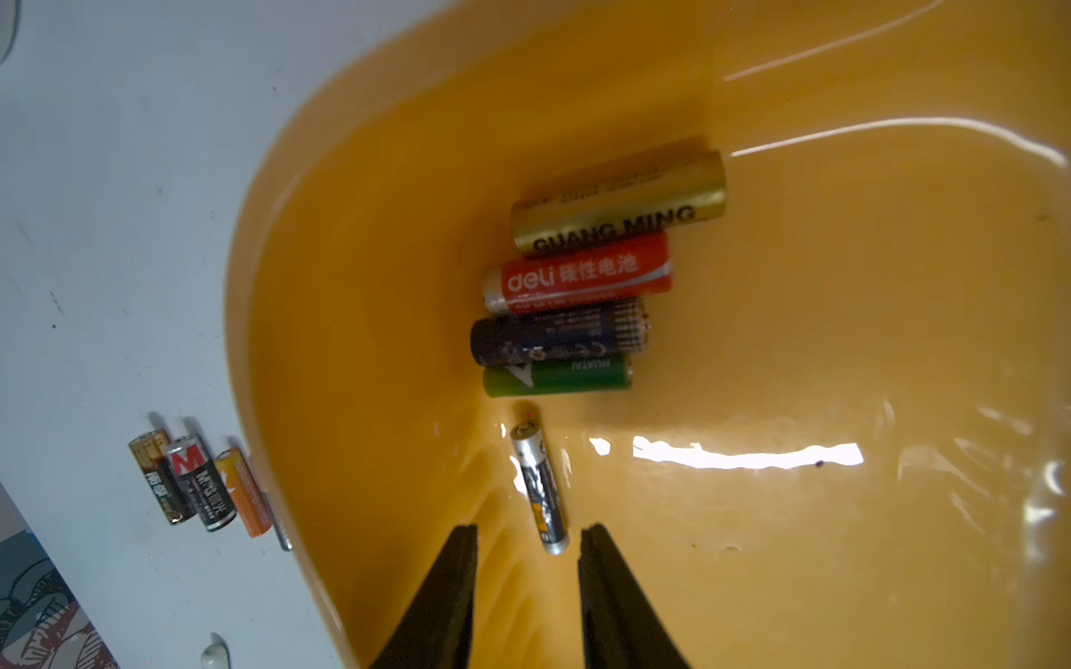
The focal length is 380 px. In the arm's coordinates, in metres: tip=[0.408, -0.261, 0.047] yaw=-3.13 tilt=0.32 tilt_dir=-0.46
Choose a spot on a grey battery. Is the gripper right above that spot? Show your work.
Grey battery: at (526, 435)
Spot straight below the gripper: (559, 458)
Offset right in the picture ~ -0.010 m
Offset up in the picture ~ 0.010 m
Picture right, in the arm's axes = (cos(yaw), sin(yaw)) = (cos(-3.13), sin(-3.13)) = (-1.000, -0.012)
Picture up, in the arm's axes = (-sin(yaw), cos(yaw)) = (0.012, -1.000)
Move = offset right * picture right + offset up * picture up = -0.010 * (-1.000, -0.012) + 0.010 * (0.012, -1.000) = (0.010, -0.010) m
Goal = tip + move = (0.408, -0.261) + (0.010, -0.010) = (0.418, -0.271) m
Distance to move = sqrt(0.010**2 + (-0.010)**2) = 0.014 m
Lined up (within 0.02 m)? 0.014 < 0.02, so yes
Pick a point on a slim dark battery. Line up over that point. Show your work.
Slim dark battery: at (191, 463)
Spot straight below the gripper: (559, 458)
Offset right in the picture ~ -0.188 m
Offset up in the picture ~ -0.041 m
Picture right, in the arm's axes = (cos(yaw), sin(yaw)) = (cos(-3.13), sin(-3.13)) = (-1.000, -0.012)
Picture up, in the arm's axes = (-sin(yaw), cos(yaw)) = (0.012, -1.000)
Move = offset right * picture right + offset up * picture up = -0.188 * (-1.000, -0.012) + (-0.041) * (0.012, -1.000) = (0.188, 0.043) m
Goal = tip + move = (0.408, -0.261) + (0.188, 0.043) = (0.596, -0.218) m
Distance to move = sqrt(0.188**2 + 0.043**2) = 0.193 m
Lined up before moving (within 0.02 m)? 0.193 >= 0.02, so no
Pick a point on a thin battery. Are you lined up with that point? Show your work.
Thin battery: at (552, 377)
Spot straight below the gripper: (559, 458)
Offset right in the picture ~ 0.000 m
Offset up in the picture ~ 0.033 m
Picture right, in the arm's axes = (cos(yaw), sin(yaw)) = (cos(-3.13), sin(-3.13)) = (-1.000, -0.012)
Picture up, in the arm's axes = (-sin(yaw), cos(yaw)) = (0.012, -1.000)
Move = offset right * picture right + offset up * picture up = 0.000 * (-1.000, -0.012) + 0.033 * (0.012, -1.000) = (0.000, -0.033) m
Goal = tip + move = (0.408, -0.261) + (0.000, -0.033) = (0.408, -0.294) m
Distance to move = sqrt(0.000**2 + (-0.033)**2) = 0.033 m
Lined up (within 0.02 m)? 0.033 >= 0.02, so no
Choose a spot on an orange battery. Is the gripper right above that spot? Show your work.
Orange battery: at (240, 484)
Spot straight below the gripper: (559, 458)
Offset right in the picture ~ -0.161 m
Offset up in the picture ~ -0.047 m
Picture right, in the arm's axes = (cos(yaw), sin(yaw)) = (cos(-3.13), sin(-3.13)) = (-1.000, -0.012)
Picture up, in the arm's axes = (-sin(yaw), cos(yaw)) = (0.012, -1.000)
Move = offset right * picture right + offset up * picture up = -0.161 * (-1.000, -0.012) + (-0.047) * (0.012, -1.000) = (0.160, 0.049) m
Goal = tip + move = (0.408, -0.261) + (0.160, 0.049) = (0.568, -0.212) m
Distance to move = sqrt(0.160**2 + 0.049**2) = 0.167 m
Lined up (within 0.02 m)? 0.167 >= 0.02, so no
